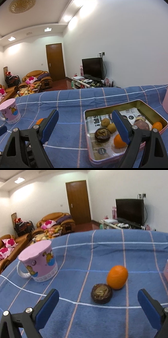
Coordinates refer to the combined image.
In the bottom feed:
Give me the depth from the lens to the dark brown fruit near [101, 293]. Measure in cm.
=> I'd estimate 15.4 centimetres.
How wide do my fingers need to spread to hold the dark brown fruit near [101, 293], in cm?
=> About 3.8 centimetres, judging by the image.
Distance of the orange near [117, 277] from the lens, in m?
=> 0.164 metres or so.
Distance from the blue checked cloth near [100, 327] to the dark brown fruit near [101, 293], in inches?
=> Roughly 2.3 inches in a straight line.
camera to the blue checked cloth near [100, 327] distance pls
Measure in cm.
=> The blue checked cloth near [100, 327] sits about 12.4 centimetres away.
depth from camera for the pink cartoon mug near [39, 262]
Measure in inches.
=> Estimated at 7.6 inches.
